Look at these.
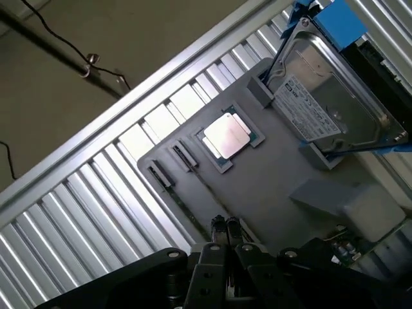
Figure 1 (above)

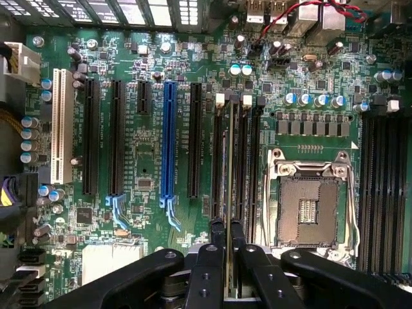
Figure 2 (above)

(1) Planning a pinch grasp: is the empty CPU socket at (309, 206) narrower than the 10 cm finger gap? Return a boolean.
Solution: True
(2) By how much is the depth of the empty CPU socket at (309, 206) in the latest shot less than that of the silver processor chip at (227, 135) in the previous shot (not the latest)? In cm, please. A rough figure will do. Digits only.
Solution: 7
